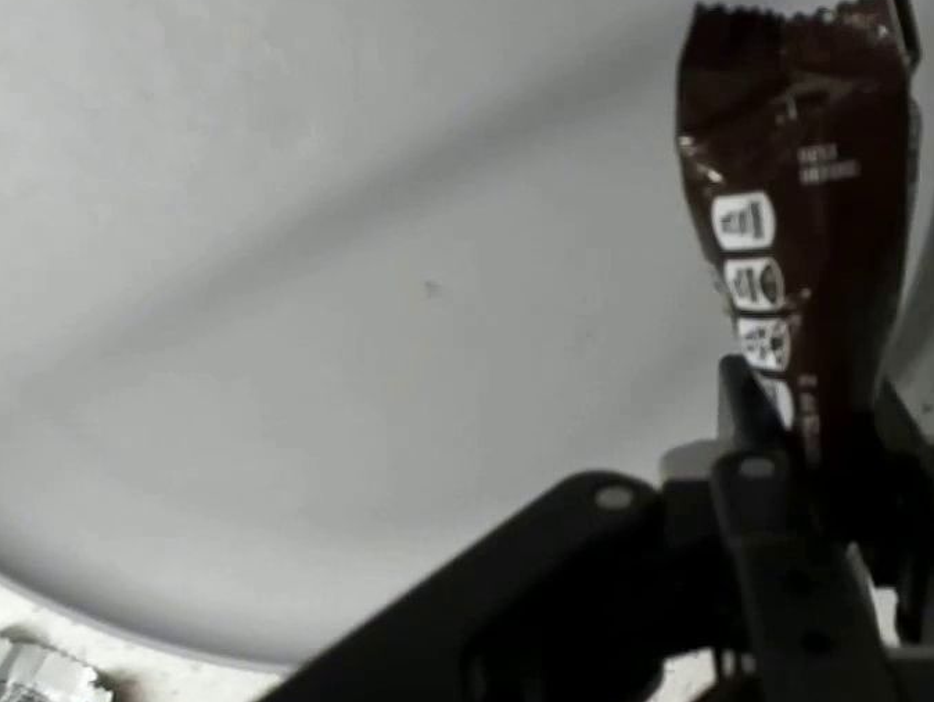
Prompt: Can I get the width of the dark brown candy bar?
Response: About 2.6 centimetres across.

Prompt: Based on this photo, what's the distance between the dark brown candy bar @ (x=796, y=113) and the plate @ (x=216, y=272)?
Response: Around 15.5 centimetres, point to point.

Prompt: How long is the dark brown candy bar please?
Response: About 5.6 centimetres.

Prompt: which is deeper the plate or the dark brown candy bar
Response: The plate sits farther back.

